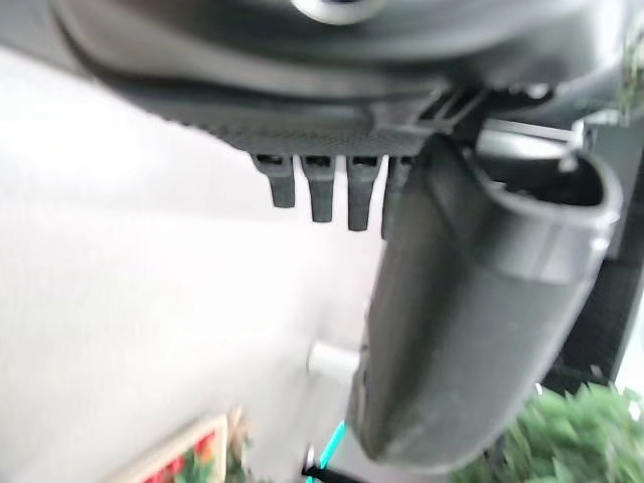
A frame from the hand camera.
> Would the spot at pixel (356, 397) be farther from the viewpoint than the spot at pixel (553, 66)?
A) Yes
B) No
A
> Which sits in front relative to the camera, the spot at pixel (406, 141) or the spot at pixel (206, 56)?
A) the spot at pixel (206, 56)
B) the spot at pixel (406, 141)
A
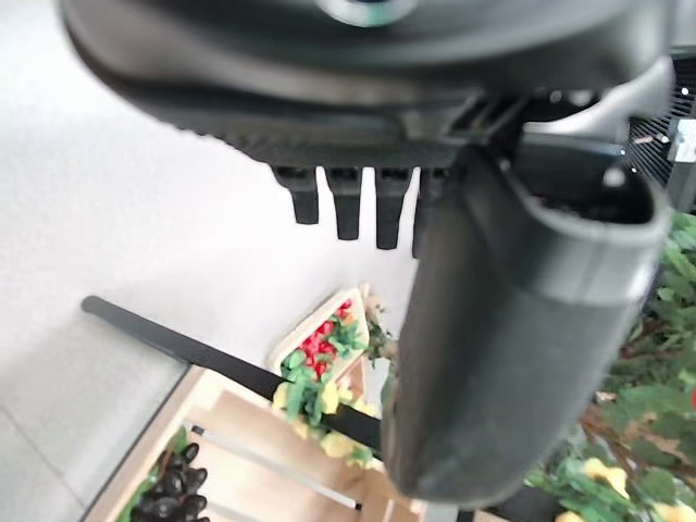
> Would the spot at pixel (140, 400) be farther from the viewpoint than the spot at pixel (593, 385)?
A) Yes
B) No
A
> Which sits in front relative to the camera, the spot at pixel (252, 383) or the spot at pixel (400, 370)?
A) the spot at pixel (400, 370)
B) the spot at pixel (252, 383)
A
